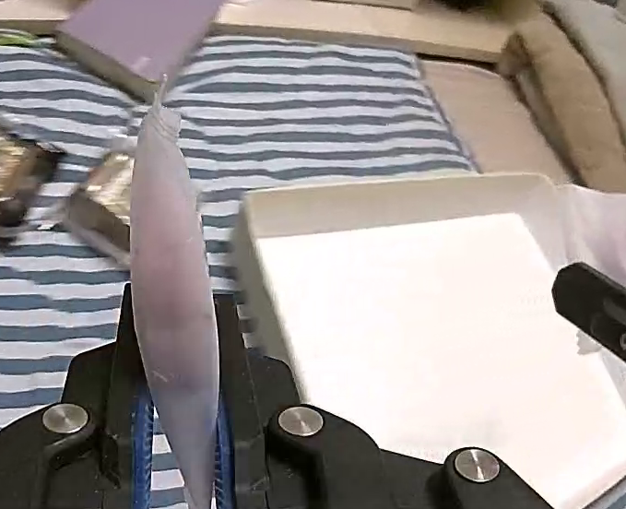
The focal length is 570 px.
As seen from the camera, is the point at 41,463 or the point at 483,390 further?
the point at 483,390

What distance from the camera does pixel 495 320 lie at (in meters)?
0.48

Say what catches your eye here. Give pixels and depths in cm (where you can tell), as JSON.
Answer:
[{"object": "purple box", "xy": [143, 27], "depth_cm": 48.5}, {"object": "pink ring snack", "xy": [171, 255]}]

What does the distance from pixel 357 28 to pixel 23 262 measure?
19.23 inches

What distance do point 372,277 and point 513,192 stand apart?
0.20m

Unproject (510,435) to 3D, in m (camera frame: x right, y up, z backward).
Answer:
(0.152, -0.137, -0.420)

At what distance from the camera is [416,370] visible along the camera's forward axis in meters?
0.43

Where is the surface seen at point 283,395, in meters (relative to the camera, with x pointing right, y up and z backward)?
(-0.004, -0.022, -0.094)

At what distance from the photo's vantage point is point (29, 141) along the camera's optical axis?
1.227 ft

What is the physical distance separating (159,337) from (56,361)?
0.905 feet

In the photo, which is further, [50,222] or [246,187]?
[246,187]

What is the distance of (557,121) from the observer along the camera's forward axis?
68.4 cm

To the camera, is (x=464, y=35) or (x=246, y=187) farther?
(x=464, y=35)

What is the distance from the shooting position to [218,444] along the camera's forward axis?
0.09 meters

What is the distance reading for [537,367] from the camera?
468 mm

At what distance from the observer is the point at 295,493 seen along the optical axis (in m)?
0.08

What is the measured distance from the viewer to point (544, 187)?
0.55m

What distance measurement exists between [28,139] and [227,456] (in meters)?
0.36
